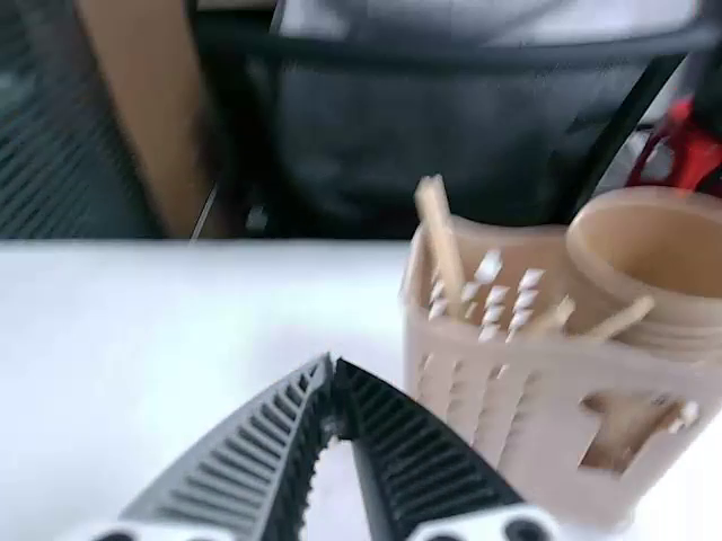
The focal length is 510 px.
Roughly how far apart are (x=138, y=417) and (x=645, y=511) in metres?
0.31

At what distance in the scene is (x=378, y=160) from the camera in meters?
0.57

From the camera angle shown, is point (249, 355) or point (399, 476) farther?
point (249, 355)

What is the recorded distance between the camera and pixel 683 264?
9.06 inches

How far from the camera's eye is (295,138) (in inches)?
21.90

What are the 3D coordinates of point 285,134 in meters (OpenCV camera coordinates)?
(-0.069, -0.141, 0.556)

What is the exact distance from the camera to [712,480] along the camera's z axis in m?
0.29

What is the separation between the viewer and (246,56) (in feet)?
1.61

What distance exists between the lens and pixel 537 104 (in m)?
0.52

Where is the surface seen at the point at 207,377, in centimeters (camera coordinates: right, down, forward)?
(-10.0, 7.9, 36.0)

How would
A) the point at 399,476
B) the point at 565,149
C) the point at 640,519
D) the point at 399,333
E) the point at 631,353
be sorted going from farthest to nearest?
1. the point at 565,149
2. the point at 399,333
3. the point at 640,519
4. the point at 631,353
5. the point at 399,476

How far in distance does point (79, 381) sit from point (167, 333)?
0.217 feet

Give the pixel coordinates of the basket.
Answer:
(530, 395)

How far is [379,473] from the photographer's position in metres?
0.09

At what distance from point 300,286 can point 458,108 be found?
0.835 ft

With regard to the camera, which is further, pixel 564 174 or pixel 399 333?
pixel 564 174

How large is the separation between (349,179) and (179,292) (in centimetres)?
25.4

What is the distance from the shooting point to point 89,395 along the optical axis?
0.35 metres
